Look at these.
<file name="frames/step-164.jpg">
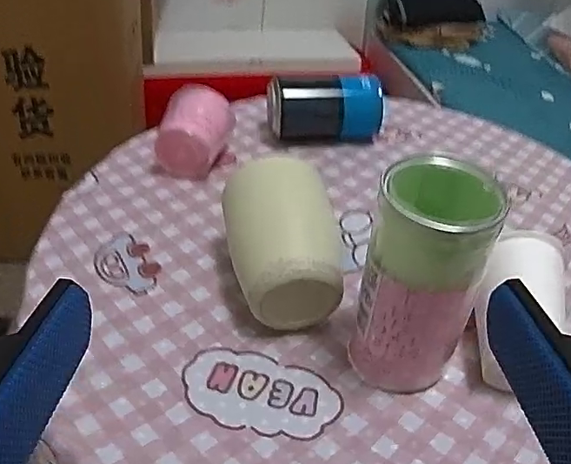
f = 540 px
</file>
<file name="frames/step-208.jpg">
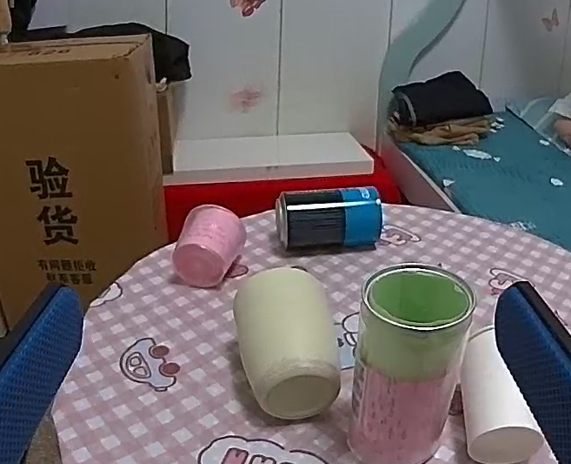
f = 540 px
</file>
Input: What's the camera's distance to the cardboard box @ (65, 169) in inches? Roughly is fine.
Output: About 45 in
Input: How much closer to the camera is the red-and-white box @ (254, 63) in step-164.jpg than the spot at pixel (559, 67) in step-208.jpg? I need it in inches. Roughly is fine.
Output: 17 in
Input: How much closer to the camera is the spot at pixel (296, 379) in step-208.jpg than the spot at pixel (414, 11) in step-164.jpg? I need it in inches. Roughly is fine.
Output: 47 in
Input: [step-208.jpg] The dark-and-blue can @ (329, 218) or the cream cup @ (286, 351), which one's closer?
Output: The cream cup
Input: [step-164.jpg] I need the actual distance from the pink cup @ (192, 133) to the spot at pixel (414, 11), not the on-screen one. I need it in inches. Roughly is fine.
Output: About 53 in
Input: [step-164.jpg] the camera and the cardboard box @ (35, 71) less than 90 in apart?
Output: Yep
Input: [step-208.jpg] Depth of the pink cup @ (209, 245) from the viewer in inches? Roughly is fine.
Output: About 21 in
